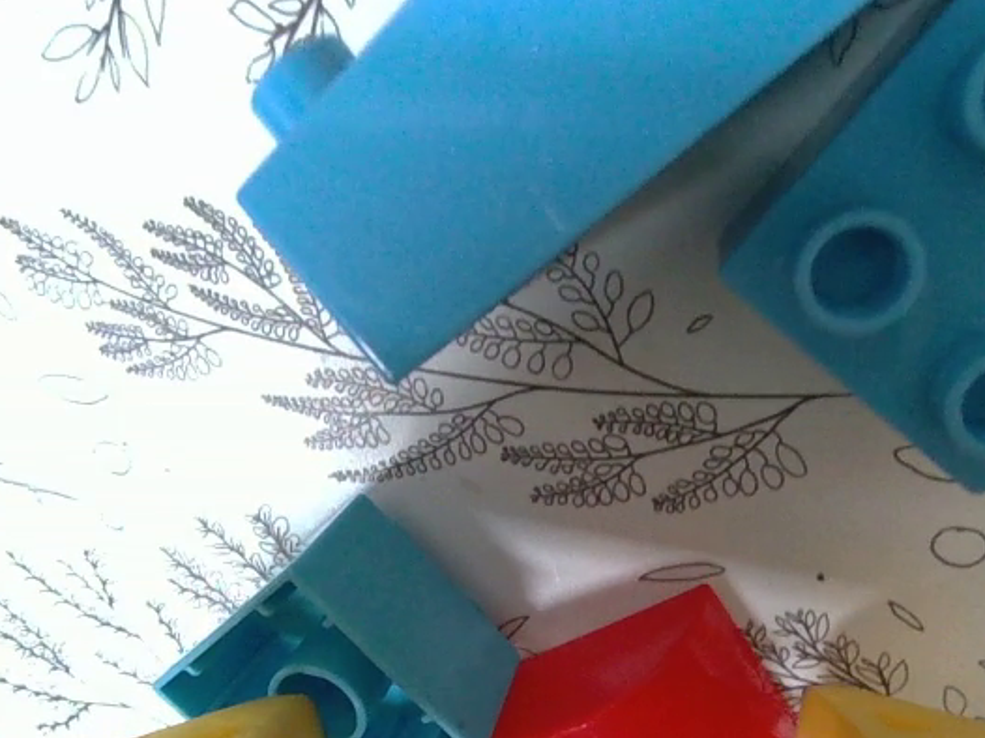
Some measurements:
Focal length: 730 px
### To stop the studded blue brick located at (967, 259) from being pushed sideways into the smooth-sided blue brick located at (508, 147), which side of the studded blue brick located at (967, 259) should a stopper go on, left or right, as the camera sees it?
left

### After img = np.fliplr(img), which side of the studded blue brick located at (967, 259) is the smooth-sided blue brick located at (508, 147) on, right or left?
right

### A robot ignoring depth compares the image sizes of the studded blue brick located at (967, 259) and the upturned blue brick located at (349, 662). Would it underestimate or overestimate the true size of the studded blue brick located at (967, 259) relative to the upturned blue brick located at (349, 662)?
overestimate

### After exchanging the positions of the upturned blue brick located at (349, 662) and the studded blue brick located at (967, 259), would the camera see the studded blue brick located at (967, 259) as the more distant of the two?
yes

